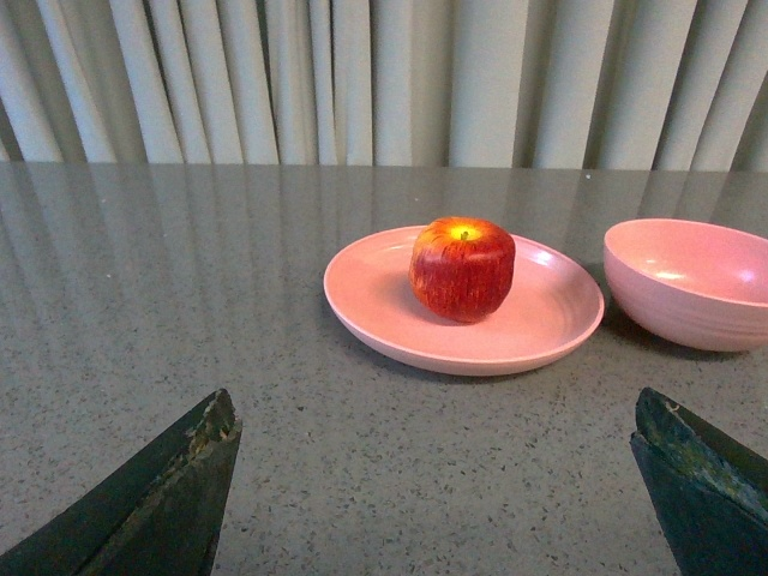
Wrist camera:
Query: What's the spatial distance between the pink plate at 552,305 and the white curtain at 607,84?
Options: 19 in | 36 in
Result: 19 in
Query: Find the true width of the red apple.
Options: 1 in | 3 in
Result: 3 in
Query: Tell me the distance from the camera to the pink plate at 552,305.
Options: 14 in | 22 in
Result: 14 in
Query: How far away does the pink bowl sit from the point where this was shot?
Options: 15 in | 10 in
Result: 15 in
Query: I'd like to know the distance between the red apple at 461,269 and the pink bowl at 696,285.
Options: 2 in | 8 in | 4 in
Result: 8 in
